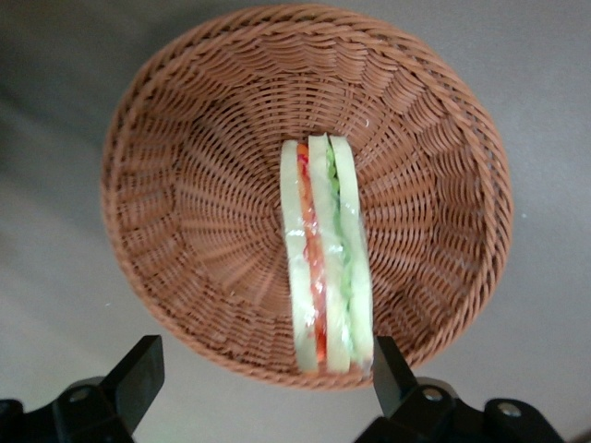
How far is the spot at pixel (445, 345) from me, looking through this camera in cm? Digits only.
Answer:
26.9
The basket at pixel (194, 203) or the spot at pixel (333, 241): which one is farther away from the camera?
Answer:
basket at pixel (194, 203)
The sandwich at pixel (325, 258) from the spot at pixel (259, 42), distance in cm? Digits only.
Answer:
13.9
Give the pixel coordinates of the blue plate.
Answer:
Can't see any blue plate.
